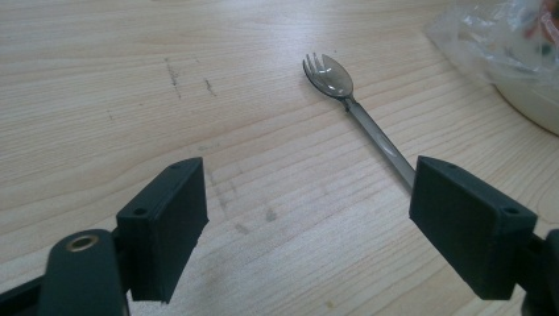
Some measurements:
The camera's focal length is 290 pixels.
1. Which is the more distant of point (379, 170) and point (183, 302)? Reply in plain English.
Point (379, 170) sits farther back.
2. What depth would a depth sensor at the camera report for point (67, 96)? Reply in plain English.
Close to 7.0 inches.
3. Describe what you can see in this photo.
Two gripper fingers reach in over a pale wood-grain tabletop with some dark smudges on it. A translucent greyish spork lies on the table, partly hidden behind the right finger. In the top right corner there is clear crinkled plastic next to a light-coloured rounded object that is cut off by the edge.
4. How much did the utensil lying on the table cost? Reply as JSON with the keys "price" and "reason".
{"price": null, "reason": "The photo doesn't show what the utensil cost, so I can't tell."}
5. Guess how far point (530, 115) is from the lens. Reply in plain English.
Around 8.4 inches.
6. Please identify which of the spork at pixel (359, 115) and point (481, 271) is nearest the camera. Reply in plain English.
Should be point (481, 271).
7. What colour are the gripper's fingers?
Black
